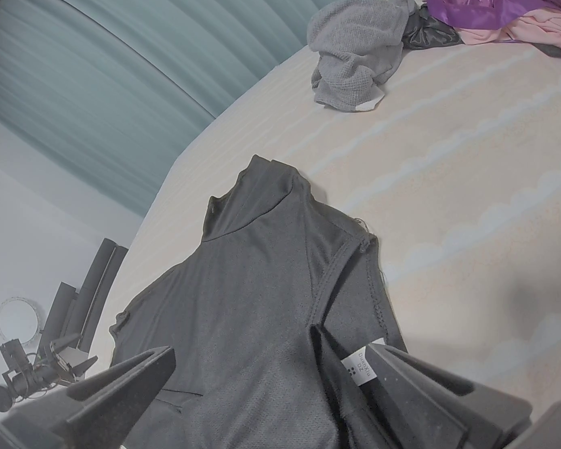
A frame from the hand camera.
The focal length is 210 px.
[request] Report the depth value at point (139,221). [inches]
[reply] Depth: 87.8 in.
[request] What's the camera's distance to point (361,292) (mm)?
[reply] Maybe 134 mm.
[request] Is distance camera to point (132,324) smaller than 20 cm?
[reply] No
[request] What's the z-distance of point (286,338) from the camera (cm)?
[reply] 14.3 cm or so.
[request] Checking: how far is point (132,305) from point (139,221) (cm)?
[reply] About 228.9 cm apart.
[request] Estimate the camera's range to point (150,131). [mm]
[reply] Close to 1469 mm.
